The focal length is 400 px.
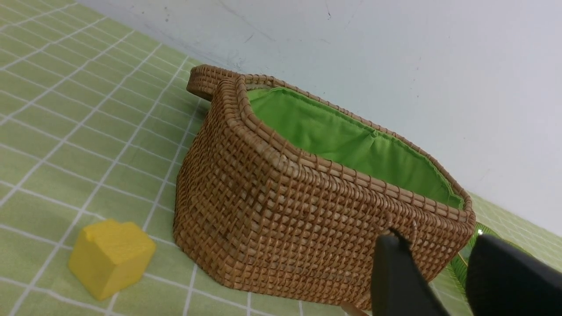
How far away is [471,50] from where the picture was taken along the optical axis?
2.320 feet

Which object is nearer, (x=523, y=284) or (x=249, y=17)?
(x=523, y=284)

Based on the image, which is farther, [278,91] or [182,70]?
[182,70]

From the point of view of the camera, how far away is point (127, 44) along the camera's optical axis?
0.592m

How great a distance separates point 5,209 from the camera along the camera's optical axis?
26.6 centimetres

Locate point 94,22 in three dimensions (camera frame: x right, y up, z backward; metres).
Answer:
(-0.283, 0.209, -0.595)

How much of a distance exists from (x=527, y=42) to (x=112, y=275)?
0.759m

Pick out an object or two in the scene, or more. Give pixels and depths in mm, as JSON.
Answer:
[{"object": "basket", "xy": [285, 210], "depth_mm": 282}]

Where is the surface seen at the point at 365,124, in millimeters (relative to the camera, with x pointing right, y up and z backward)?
(89, 42, -436)

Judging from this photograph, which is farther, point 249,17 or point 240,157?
point 249,17

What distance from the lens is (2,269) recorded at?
0.761 feet

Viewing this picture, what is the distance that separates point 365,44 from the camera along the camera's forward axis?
2.284ft

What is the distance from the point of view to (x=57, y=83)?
420 mm

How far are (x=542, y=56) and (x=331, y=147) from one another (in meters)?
0.524

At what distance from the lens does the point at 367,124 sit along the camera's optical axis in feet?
1.438

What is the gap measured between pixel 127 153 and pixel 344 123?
224 mm

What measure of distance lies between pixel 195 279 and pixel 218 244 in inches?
1.29

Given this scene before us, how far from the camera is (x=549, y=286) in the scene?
3.35 inches
